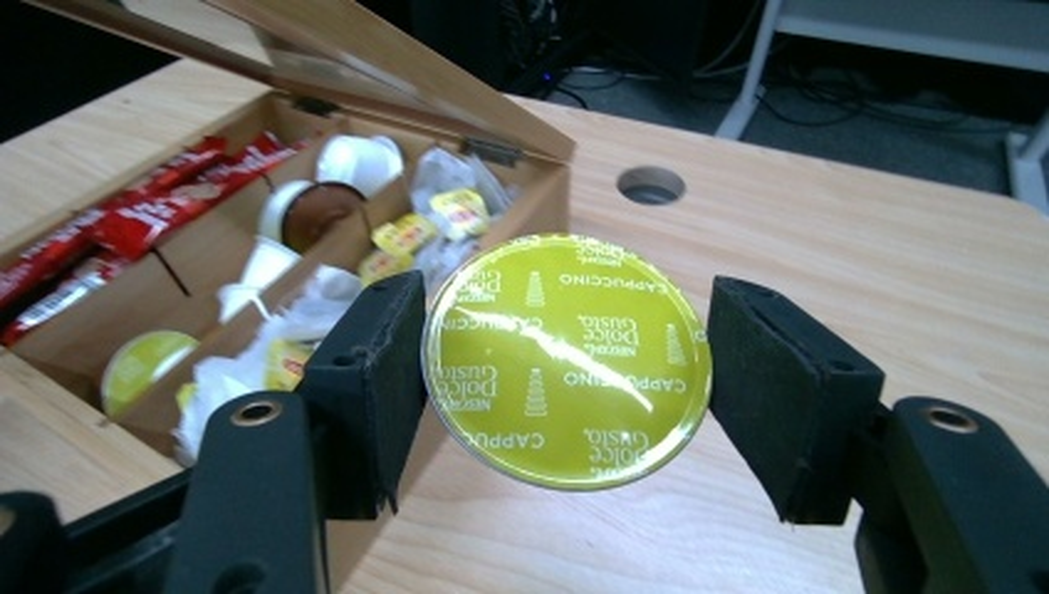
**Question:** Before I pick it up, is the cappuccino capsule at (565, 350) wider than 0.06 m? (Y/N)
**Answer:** N

